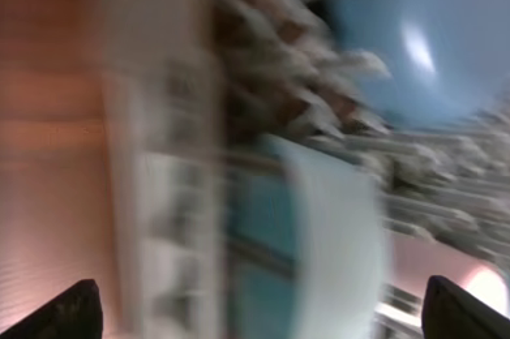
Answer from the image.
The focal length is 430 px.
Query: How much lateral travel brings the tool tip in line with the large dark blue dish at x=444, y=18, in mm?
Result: 104 mm right
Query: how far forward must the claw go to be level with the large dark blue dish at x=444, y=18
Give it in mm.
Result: 189 mm
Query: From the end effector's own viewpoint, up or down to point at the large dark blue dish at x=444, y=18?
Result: up
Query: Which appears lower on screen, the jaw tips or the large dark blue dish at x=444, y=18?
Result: the jaw tips
